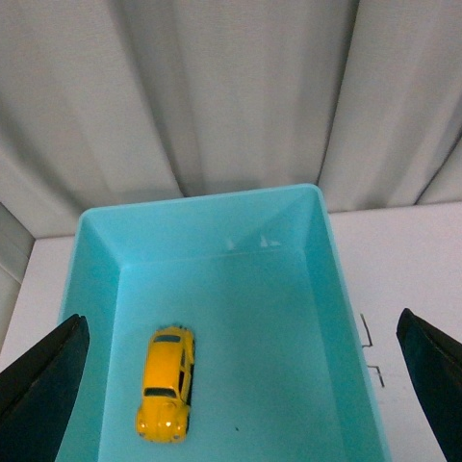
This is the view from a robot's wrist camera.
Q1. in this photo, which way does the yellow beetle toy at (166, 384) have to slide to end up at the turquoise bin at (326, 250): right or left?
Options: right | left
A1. right

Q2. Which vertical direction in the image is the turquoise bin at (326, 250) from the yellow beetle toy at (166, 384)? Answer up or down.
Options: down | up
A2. up

